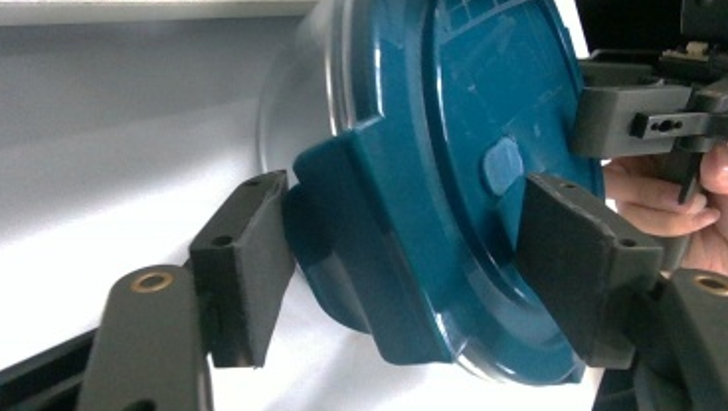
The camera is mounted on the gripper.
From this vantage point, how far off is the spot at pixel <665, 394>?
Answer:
About 60mm
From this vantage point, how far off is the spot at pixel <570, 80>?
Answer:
About 163mm
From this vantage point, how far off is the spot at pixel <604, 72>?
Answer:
About 201mm
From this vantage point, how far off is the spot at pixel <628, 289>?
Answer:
About 69mm
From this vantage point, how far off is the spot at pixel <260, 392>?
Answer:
About 127mm
